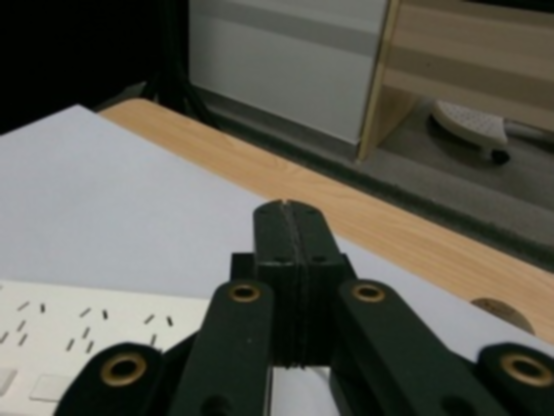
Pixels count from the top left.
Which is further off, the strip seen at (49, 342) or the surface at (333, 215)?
The surface at (333, 215)
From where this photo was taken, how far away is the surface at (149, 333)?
Approximately 23.2 centimeters
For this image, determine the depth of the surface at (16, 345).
Approximately 22.0 centimeters
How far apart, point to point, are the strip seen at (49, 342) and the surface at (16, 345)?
Approximately 2.0 centimeters
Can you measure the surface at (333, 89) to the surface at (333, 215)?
Approximately 112.6 centimeters
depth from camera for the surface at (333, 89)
Approximately 141.4 centimeters
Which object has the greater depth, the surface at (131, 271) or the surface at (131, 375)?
The surface at (131, 271)
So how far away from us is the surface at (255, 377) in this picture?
Approximately 5.2 centimeters
